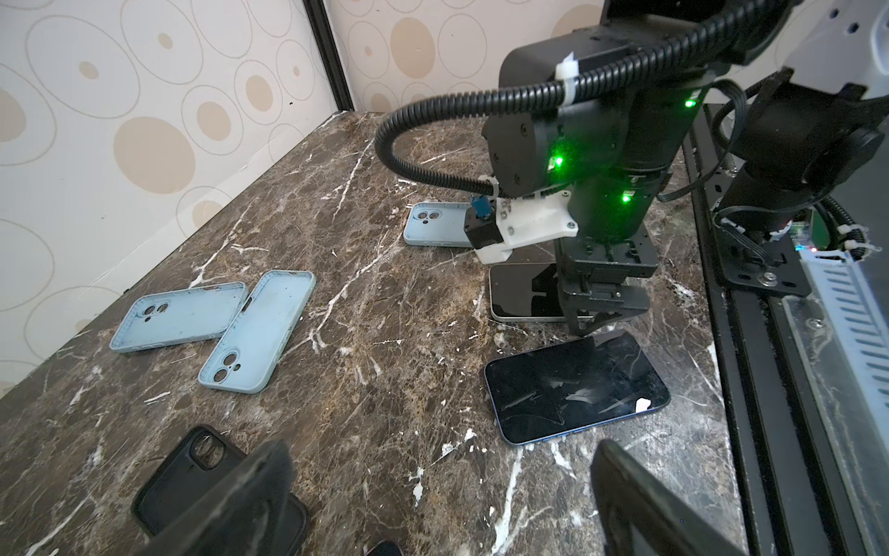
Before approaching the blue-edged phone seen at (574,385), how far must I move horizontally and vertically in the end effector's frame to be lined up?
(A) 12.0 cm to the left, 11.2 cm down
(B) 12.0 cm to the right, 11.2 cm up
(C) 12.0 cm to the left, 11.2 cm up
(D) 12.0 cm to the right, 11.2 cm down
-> (D) 12.0 cm to the right, 11.2 cm down
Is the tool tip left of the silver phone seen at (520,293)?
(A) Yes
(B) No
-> (A) Yes
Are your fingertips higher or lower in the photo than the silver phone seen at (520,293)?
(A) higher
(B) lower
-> (B) lower
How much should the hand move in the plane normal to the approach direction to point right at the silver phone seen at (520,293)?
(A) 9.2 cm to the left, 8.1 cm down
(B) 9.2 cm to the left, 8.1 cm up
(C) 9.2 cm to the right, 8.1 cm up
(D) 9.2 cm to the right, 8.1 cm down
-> (D) 9.2 cm to the right, 8.1 cm down
